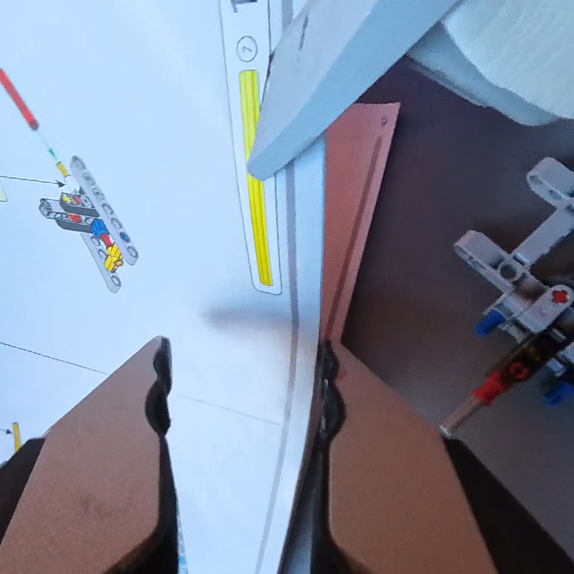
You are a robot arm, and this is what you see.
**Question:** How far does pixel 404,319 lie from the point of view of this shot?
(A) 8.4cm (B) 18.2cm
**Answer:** B

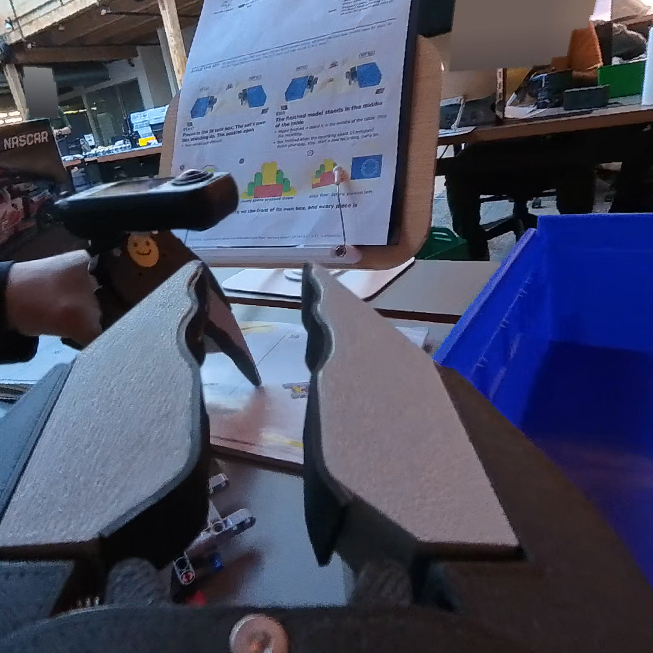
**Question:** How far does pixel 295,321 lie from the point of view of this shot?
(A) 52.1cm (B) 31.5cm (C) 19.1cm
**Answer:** A

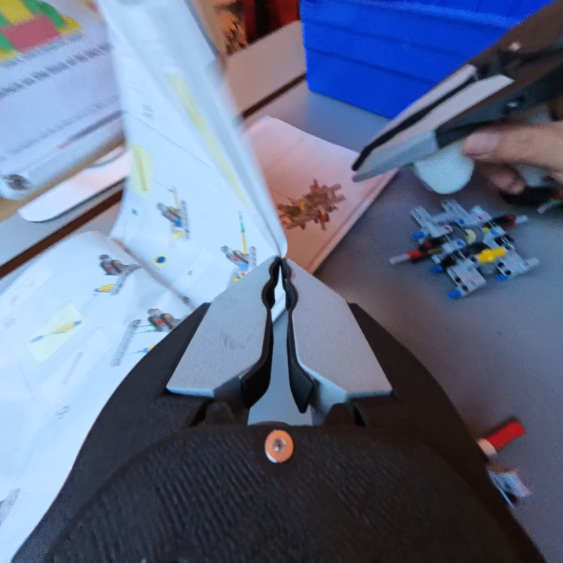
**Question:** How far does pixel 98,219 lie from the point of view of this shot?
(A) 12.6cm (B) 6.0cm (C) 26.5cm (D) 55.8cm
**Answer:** C

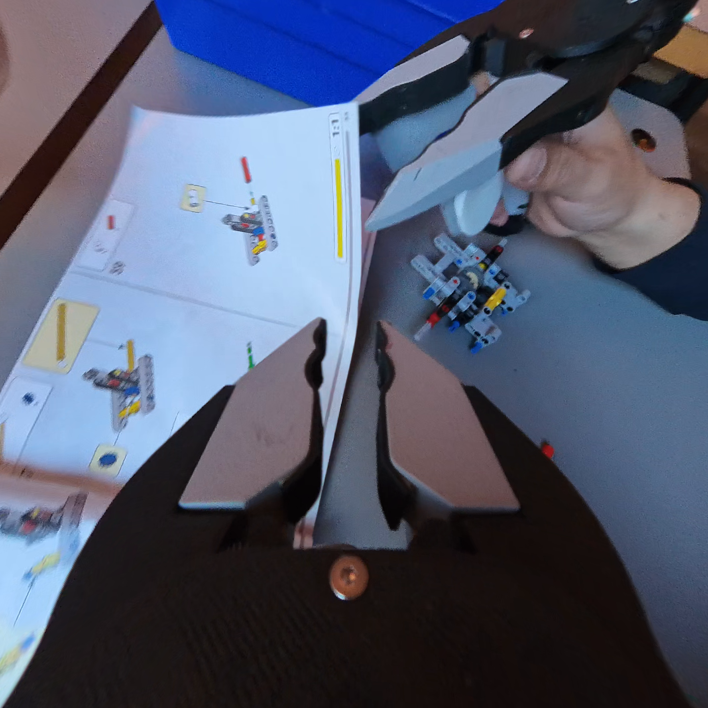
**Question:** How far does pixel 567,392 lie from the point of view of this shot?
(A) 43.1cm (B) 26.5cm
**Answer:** B

